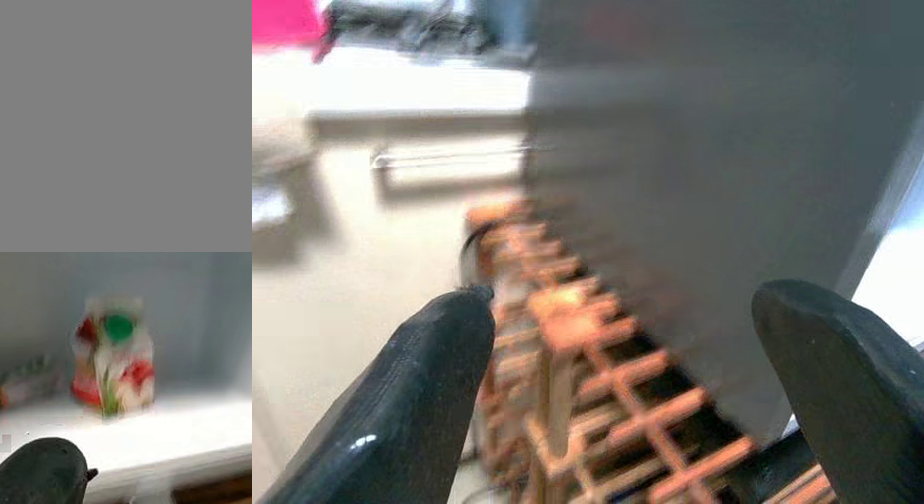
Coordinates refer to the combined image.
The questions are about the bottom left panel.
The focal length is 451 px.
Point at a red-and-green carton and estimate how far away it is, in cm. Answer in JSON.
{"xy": [113, 356], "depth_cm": 44.5}
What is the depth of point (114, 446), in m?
0.421
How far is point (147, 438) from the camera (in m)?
0.439
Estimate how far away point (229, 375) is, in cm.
56.7
